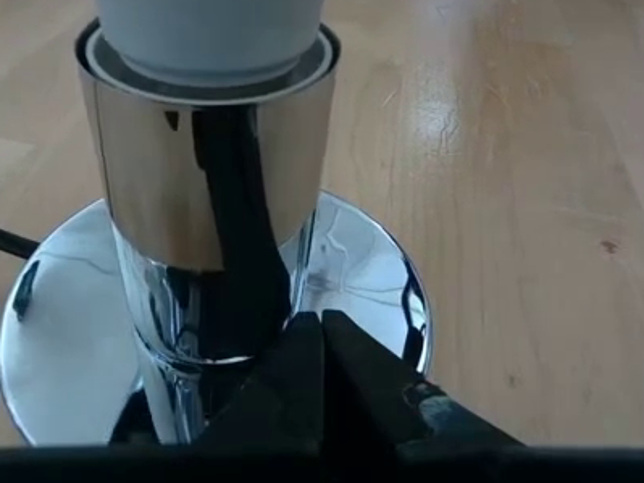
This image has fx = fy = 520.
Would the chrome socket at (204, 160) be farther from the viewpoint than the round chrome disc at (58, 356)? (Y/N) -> N
